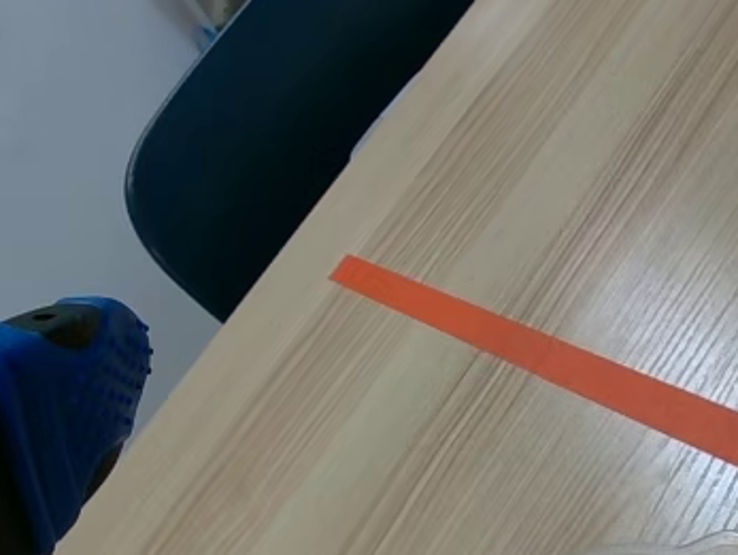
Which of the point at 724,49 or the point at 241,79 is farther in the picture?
the point at 241,79

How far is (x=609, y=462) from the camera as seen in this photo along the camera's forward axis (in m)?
0.331

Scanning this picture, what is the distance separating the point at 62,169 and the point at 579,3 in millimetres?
1058

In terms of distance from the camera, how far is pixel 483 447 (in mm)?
373

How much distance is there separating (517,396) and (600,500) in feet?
0.223

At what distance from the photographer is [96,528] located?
1.663ft

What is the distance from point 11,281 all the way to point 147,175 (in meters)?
0.634

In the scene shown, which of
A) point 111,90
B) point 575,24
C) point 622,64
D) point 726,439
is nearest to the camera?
point 726,439

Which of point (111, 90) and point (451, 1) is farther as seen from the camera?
point (111, 90)

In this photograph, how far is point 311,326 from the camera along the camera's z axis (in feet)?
1.638

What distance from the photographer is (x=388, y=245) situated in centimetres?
50.2

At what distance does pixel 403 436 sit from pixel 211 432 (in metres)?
0.143

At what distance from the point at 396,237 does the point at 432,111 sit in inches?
4.18

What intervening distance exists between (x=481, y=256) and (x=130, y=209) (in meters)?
0.281

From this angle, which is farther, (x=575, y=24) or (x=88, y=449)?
(x=575, y=24)

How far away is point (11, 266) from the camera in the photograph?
116.4cm

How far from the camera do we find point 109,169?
4.914 ft

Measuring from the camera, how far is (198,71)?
635 mm

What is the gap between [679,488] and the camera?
0.308m

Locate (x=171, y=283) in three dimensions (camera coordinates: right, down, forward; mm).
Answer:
(-340, 11, 1464)

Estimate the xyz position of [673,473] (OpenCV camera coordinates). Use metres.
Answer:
(0.116, 0.075, 0.312)

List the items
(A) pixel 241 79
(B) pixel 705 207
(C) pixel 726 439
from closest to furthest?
(C) pixel 726 439
(B) pixel 705 207
(A) pixel 241 79

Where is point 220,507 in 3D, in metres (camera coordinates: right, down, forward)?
(-0.080, 0.125, 0.454)
